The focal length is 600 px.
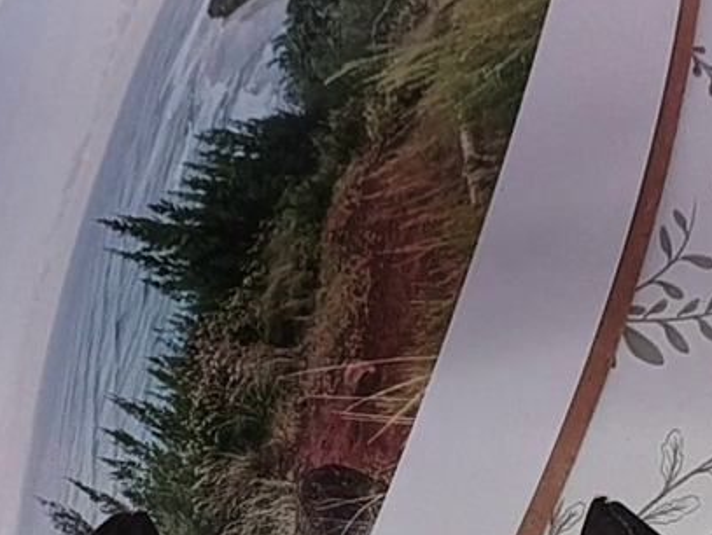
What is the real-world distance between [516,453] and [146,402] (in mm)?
112

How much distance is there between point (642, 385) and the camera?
140mm

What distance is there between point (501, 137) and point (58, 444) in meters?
0.177

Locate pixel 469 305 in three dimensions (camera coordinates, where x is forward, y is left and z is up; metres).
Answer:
(0.152, -0.029, -0.010)

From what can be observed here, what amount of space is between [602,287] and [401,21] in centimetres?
9.3

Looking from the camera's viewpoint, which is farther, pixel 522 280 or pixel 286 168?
pixel 286 168

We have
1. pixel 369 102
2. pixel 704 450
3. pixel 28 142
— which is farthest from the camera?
pixel 28 142

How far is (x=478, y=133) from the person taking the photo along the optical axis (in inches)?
6.05

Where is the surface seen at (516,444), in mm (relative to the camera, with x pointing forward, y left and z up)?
(147, -42, -46)

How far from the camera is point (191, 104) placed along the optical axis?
0.180 metres

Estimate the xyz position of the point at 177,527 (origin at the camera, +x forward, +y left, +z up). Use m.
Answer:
(0.172, 0.056, -0.083)

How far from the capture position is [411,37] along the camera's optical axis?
161 millimetres

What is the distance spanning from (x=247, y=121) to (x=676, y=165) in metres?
0.123

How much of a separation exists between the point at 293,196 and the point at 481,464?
0.295ft

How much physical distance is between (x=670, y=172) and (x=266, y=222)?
113 millimetres

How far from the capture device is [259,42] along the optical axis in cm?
17.5

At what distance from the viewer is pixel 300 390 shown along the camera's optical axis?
164mm

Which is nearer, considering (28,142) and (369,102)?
(369,102)

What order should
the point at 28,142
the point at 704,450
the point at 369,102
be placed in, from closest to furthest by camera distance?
1. the point at 704,450
2. the point at 369,102
3. the point at 28,142

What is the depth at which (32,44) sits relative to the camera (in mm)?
205

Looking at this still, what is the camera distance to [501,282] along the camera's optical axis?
0.493 feet

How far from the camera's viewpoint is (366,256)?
0.160 meters

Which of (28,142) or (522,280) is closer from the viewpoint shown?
(522,280)
